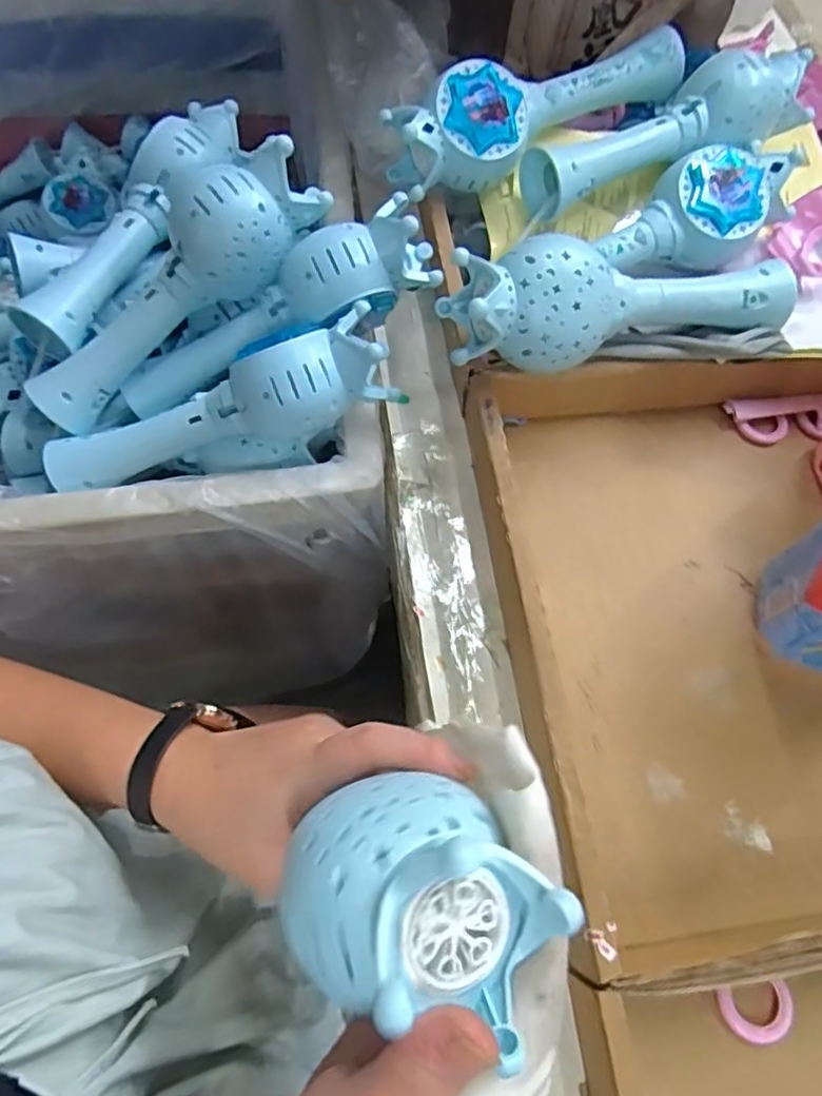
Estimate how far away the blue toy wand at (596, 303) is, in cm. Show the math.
Endpoints: (454, 322), (788, 264)
Real size ≈ 21.1 cm
Size in pixels = √((788 - 454)² + (322 - 264)²) = 339 px
Focal length ≈ 660 px
Depth = focal length × real size / size in pixels = 660 × 21.1 / 339 = 41.1 cm
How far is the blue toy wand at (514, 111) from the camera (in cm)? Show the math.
Endpoints: (388, 176), (675, 30)
Real size ≈ 24.0 cm
Size in pixels = √((675 - 388)² + (176 - 30)²) = 322 px
Depth = focal length × real size / size in pixels = 660 × 24.0 / 322 = 49.2 cm
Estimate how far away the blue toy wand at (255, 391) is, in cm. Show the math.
Endpoints: (55, 491), (383, 345)
Real size ≈ 23.8 cm
Size in pixels = √((383 - 55)² + (491 - 345)²) = 359 px
Depth = focal length × real size / size in pixels = 660 × 23.8 / 359 = 43.8 cm
